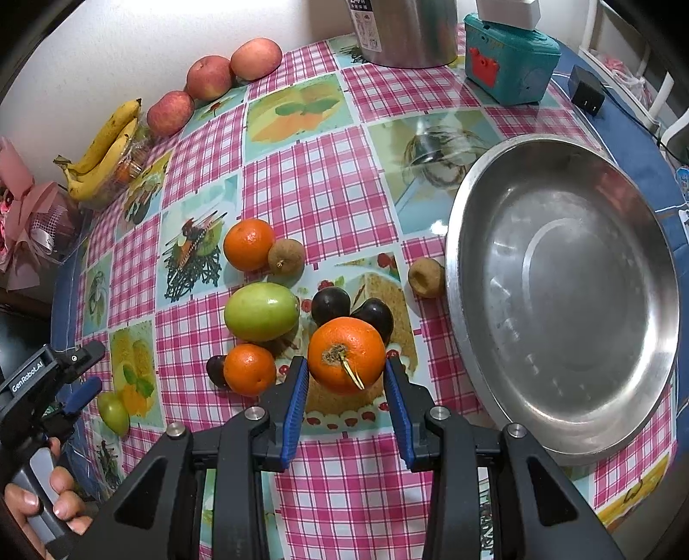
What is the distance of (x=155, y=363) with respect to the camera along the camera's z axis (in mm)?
214

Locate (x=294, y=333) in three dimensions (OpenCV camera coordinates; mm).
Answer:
(-35, 26, 184)

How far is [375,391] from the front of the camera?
0.16 m

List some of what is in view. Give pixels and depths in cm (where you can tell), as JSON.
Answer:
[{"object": "pink checked tablecloth", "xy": [345, 496], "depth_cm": 14.7}, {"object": "small brown fruit", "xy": [426, 278], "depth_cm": 14.6}, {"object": "wide steel basin", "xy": [564, 302], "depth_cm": 13.9}, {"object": "large green fruit", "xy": [261, 311], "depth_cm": 15.5}, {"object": "big metal bowl", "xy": [564, 448]}, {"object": "orange", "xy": [347, 361], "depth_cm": 10.4}]

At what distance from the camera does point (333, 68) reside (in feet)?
0.78

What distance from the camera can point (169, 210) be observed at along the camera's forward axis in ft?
0.81

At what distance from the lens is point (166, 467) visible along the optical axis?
0.05 metres

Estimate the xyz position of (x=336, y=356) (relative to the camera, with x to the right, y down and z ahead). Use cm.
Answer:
(-0.3, 2.5, 10.6)

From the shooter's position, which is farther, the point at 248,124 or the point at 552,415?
the point at 248,124

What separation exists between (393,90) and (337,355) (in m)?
0.26

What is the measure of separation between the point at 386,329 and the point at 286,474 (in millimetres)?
132

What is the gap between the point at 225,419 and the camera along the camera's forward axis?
183mm

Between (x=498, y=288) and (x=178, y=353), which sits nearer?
(x=498, y=288)

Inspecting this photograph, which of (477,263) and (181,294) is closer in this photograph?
(477,263)

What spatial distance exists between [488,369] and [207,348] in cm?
20.9

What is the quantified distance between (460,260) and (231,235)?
5.96 inches

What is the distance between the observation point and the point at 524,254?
152mm

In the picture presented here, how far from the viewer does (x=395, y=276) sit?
174mm
